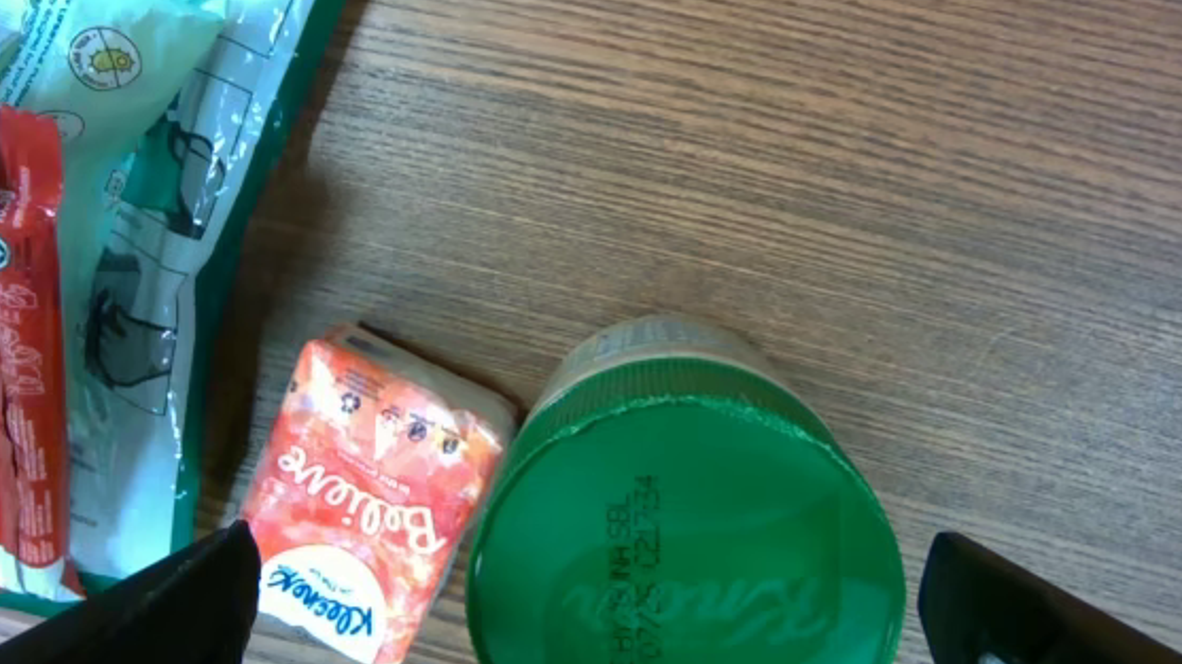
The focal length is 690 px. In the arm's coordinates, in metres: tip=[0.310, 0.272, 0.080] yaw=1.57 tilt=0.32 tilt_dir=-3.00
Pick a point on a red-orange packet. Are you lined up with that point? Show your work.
Red-orange packet: at (24, 162)
Where the gripper would land: (588, 560)
Gap right in the picture ~ -0.100 m
Gap up in the picture ~ 0.058 m
Picture right, in the arm's axes = (cos(yaw), sin(yaw)) = (cos(1.57), sin(1.57)) = (0.001, 1.000)
Picture up, in the arm's axes = (-sin(yaw), cos(yaw)) = (-1.000, 0.001)
Move = gap right * picture right + gap up * picture up = -0.100 * (0.001, 1.000) + 0.058 * (-1.000, 0.001) = (-0.058, -0.100) m
Goal = tip + move = (0.310, 0.272) + (-0.058, -0.100) = (0.252, 0.172) m
Length of the move = sqrt((-0.058)**2 + (-0.100)**2) = 0.116 m
Lined up (within 0.02 m)? 0.116 >= 0.02, so no
